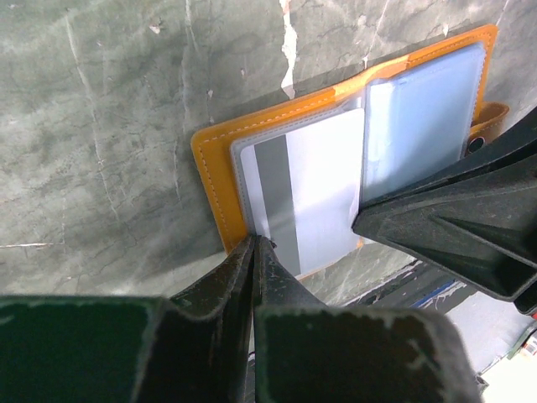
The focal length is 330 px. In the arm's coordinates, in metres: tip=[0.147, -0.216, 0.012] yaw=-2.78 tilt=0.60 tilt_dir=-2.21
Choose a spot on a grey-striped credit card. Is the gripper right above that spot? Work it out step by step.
Grey-striped credit card: at (297, 170)
Spot straight below the gripper: (261, 234)
Gap right in the picture ≈ 0.012 m
Gap up in the picture ≈ 0.035 m
Picture right, in the arm's axes = (cos(yaw), sin(yaw)) = (cos(-2.78), sin(-2.78)) = (-0.935, -0.354)
Picture up, in the arm's axes = (-sin(yaw), cos(yaw)) = (0.354, -0.935)
Move = gap right × picture right + gap up × picture up = 0.012 × (-0.935, -0.354) + 0.035 × (0.354, -0.935) = (0.001, -0.037) m
Goal = tip + move = (0.147, -0.216) + (0.001, -0.037) = (0.148, -0.253) m
Distance to move = √(0.001² + (-0.037)²) = 0.037 m
Lined up (within 0.02 m)? 0.037 ≥ 0.02, so no
